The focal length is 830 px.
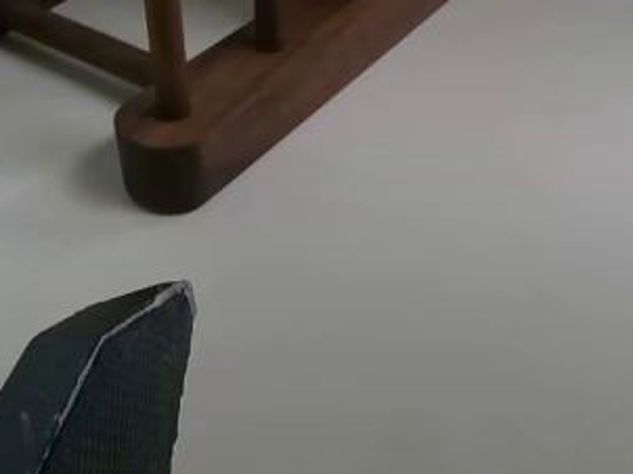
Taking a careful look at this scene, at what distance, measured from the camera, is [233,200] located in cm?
20.7

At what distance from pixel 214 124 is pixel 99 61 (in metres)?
0.048

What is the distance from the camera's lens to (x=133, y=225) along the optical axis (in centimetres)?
20.0

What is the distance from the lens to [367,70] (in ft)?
0.827

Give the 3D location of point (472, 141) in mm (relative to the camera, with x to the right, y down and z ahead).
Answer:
(43, -26, 227)

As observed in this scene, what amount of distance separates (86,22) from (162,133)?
0.291 feet

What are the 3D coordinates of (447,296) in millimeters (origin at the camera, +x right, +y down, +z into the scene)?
(29, 13, 184)

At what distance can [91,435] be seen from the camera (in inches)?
2.83

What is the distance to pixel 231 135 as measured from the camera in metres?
0.205

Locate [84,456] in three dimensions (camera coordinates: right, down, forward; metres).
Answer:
(-0.019, 0.018, 0.071)

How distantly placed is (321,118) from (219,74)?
0.035 m

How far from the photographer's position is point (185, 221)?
0.658 feet

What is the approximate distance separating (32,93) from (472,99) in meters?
0.125

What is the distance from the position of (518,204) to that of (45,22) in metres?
0.141

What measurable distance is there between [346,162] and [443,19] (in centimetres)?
8.4

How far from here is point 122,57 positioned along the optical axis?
8.66 inches

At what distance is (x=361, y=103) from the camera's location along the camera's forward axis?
0.239 metres

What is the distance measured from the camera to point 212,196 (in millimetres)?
207
